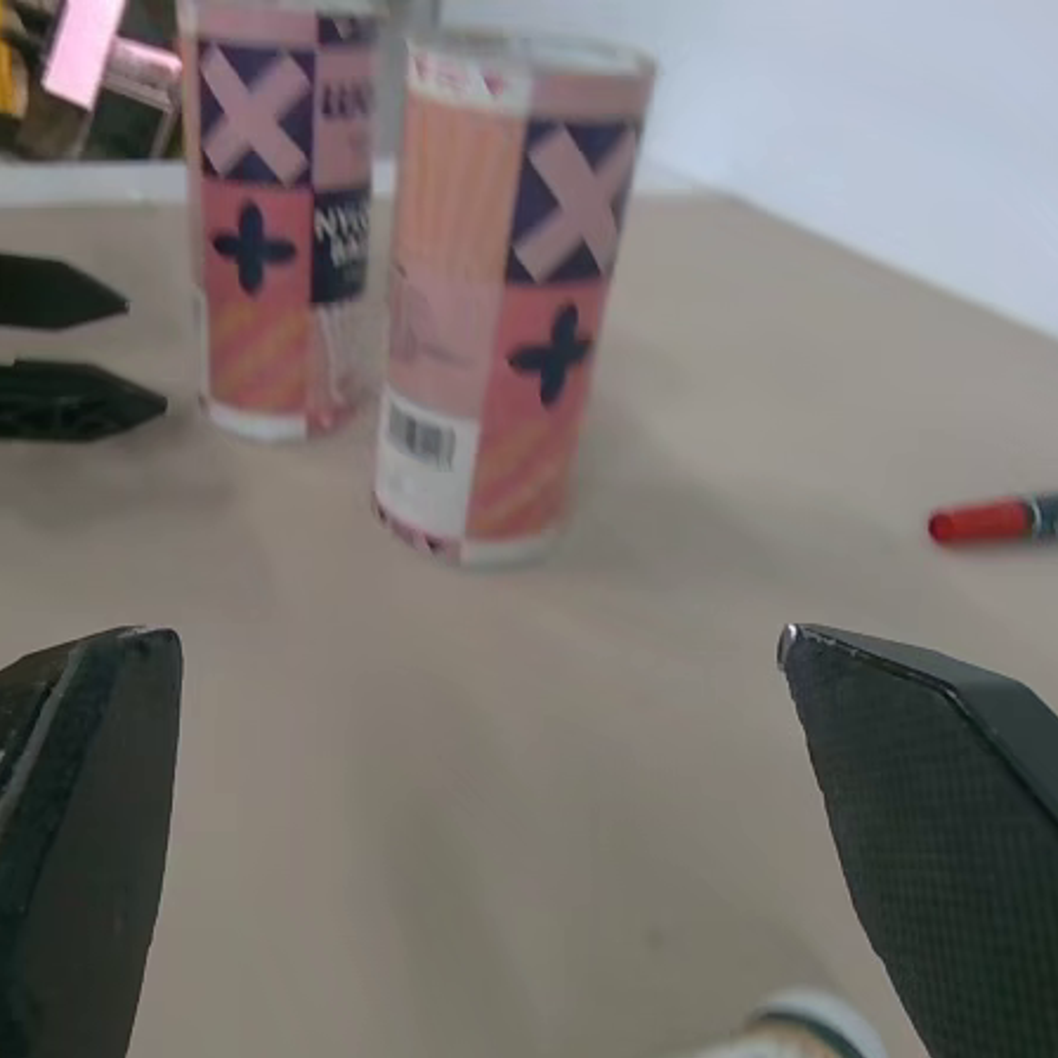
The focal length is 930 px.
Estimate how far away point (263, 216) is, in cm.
31.5
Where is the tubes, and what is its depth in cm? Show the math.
Location: (513, 294)
Opposite edges: (388, 290), (602, 309)
Span in the image = √((602 - 388)² + (309 - 290)²) = 215 px
True span ≈ 6.1 cm
Distance = focal length · true span / span in the image = 930 · 6.1 / 215 = 26.4 cm
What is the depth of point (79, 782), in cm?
6.6
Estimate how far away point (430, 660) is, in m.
0.269
